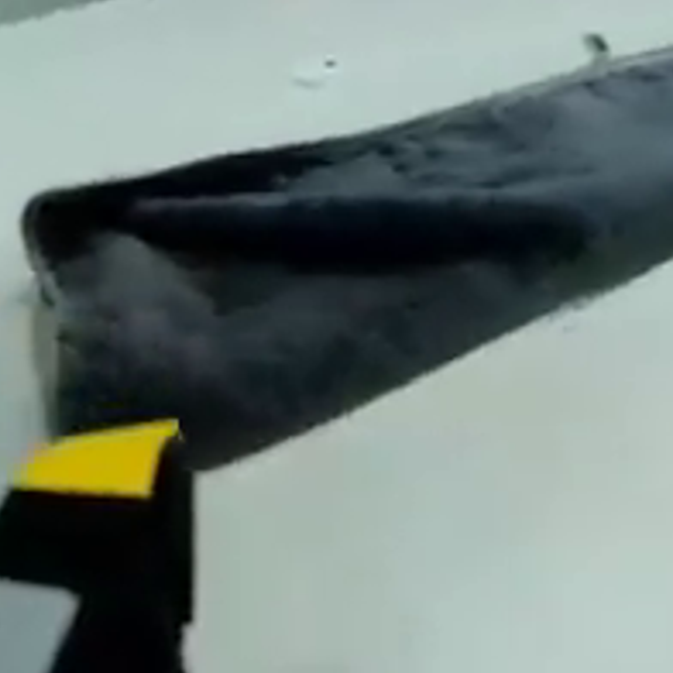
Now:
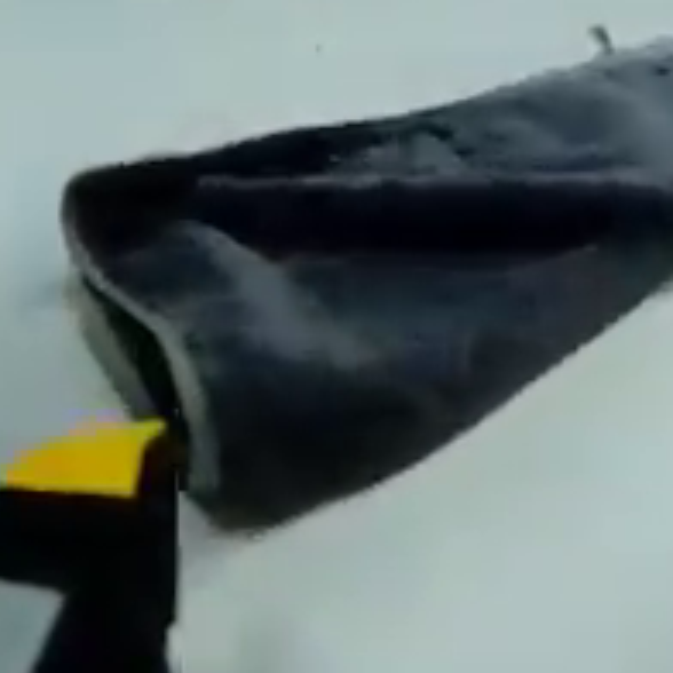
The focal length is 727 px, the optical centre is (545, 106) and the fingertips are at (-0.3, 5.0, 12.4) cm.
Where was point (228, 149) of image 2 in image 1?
[166, 172]
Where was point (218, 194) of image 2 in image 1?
[149, 213]
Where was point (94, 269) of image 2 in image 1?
[48, 278]
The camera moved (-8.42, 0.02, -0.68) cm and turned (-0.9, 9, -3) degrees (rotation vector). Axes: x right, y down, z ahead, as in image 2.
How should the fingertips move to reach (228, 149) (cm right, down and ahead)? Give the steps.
In image 1: (166, 172)
Lens distortion: too large to triangulate
Depth by eye ≈ 26.7 cm
Right of the camera ≈ -12.5 cm
Down from the camera ≈ 1.7 cm
From the fingertips = (right, down, depth) − fingertips = (-12.5, 1.7, 26.7) − (-0.3, 5.0, 12.4) = (-12.2, -3.3, 14.3) cm
Would closing now pinch that exact spot? no
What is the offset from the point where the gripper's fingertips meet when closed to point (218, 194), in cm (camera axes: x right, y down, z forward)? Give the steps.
In image 1: (149, 213)
Lens distortion: too large to triangulate
Depth by eye ≈ 24.6 cm
Right of the camera ≈ -12.0 cm
Down from the camera ≈ 3.2 cm
From the fingertips = (right, down, depth) − fingertips = (-12.0, 3.2, 24.6) − (-0.3, 5.0, 12.4) = (-11.7, -1.8, 12.2) cm
Would closing now pinch that exact spot? no
